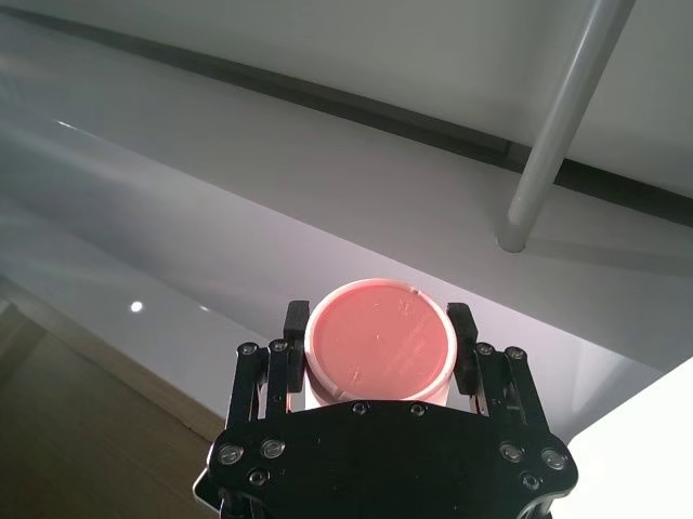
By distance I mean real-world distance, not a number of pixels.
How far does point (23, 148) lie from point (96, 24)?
1.432ft

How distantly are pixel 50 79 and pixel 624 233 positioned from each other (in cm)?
143.5

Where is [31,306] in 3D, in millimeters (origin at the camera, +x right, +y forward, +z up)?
(-983, 1309, -132)

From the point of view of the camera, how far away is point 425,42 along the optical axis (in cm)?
81.4

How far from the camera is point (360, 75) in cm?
93.2

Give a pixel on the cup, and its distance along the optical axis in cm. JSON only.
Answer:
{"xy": [378, 341], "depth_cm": 14.4}

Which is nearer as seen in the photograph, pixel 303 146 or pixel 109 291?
pixel 303 146

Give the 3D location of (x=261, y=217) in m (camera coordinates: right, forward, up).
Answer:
(-0.170, 0.831, 0.090)

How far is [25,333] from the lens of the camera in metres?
1.250

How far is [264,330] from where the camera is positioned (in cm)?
116.9

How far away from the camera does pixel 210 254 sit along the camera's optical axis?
1.040 metres

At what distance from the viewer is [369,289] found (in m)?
0.161

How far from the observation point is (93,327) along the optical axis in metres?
1.246

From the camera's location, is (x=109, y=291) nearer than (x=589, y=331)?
No

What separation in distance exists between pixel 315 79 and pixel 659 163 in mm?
731

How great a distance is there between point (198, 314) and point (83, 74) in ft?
2.434

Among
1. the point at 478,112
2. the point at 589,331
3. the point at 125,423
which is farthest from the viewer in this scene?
the point at 125,423

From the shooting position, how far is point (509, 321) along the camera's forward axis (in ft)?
2.197
